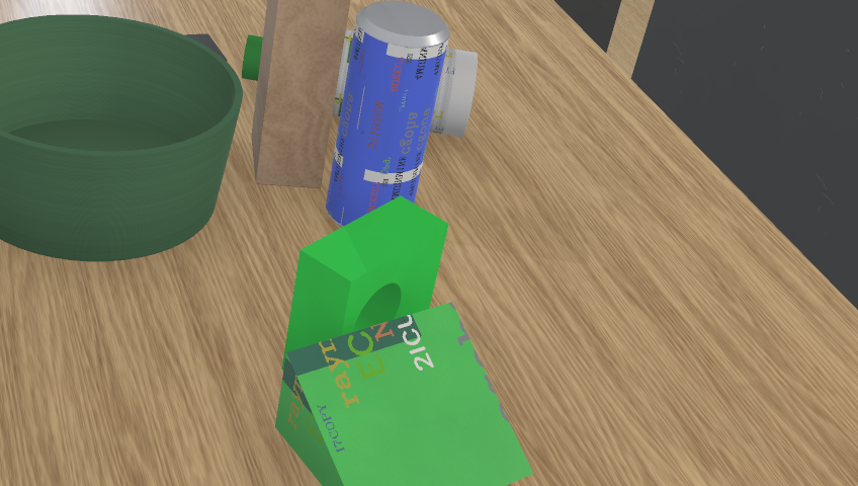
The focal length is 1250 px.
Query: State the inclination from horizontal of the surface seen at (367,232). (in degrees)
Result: 0
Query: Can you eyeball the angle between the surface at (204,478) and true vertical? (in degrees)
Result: 90
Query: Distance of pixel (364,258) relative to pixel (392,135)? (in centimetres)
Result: 13
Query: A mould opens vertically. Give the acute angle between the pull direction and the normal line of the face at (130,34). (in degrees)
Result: 84
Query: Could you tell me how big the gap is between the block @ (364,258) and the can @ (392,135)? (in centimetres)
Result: 7
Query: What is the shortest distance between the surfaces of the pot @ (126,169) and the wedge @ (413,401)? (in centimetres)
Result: 14
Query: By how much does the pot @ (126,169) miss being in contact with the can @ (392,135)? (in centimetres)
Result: 6
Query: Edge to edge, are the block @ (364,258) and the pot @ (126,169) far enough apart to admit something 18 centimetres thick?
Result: No
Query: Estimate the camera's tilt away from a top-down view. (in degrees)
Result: 56
